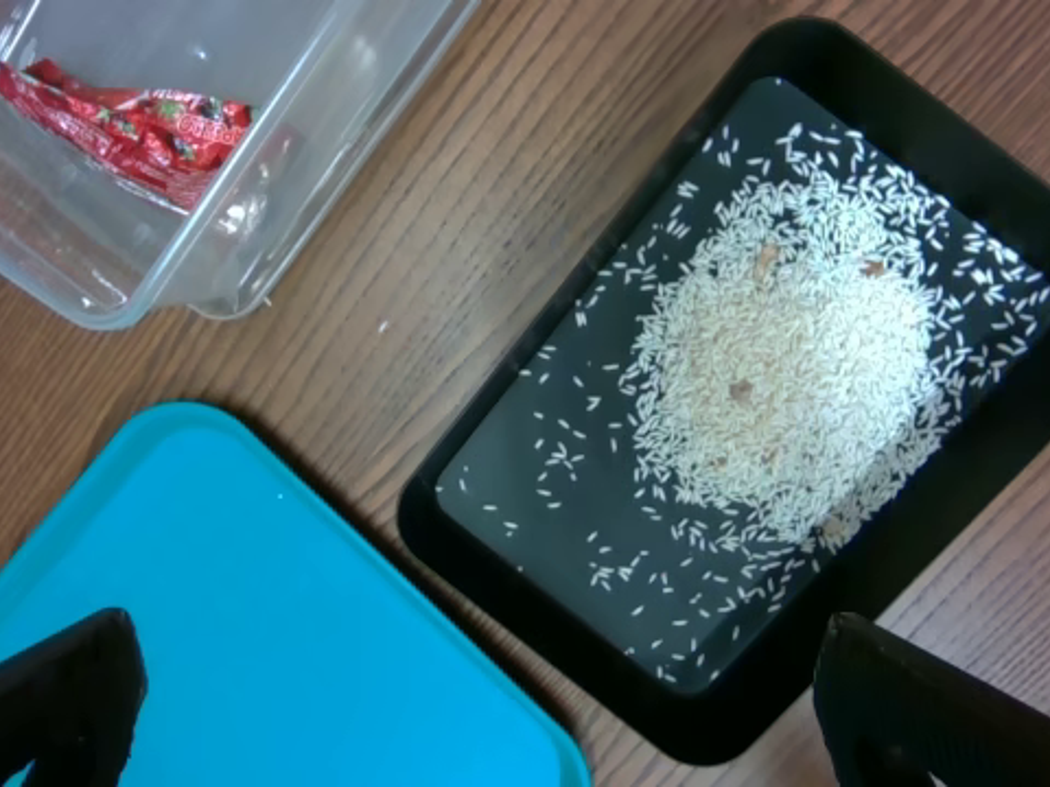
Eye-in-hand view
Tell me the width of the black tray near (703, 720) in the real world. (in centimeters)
19.7 cm
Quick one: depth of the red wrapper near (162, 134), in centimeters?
32.0 cm
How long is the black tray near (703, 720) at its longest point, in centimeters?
28.6 cm
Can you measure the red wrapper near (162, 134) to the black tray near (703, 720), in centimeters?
37.0 cm
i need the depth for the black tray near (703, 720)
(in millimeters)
335 mm
